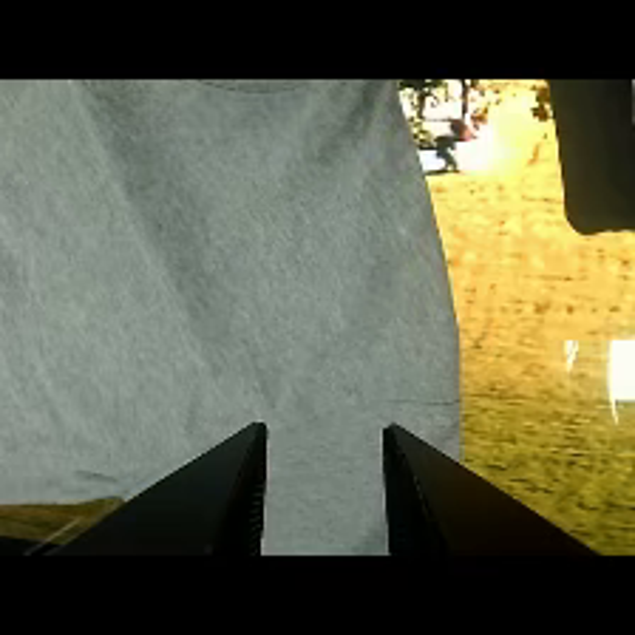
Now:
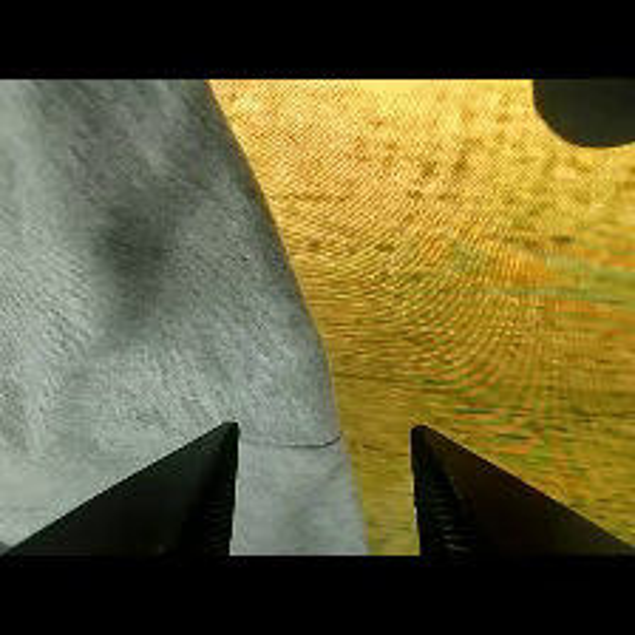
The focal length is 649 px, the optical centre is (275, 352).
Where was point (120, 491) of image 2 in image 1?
on the gripper
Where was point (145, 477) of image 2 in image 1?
on the gripper
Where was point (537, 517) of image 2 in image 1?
on the gripper
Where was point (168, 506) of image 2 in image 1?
on the gripper
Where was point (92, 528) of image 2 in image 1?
on the gripper
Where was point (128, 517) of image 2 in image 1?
on the gripper
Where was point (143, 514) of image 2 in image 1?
on the gripper
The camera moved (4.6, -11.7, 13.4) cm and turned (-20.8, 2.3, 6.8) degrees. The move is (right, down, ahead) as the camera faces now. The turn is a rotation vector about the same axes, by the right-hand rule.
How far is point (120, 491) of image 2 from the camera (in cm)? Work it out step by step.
In image 1: it moves with the camera, so can't triangulate
Estimated depth ≈ 12.5 cm
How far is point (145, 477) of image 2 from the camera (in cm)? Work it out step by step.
In image 1: it moves with the camera, so can't triangulate
Estimated depth ≈ 13.3 cm
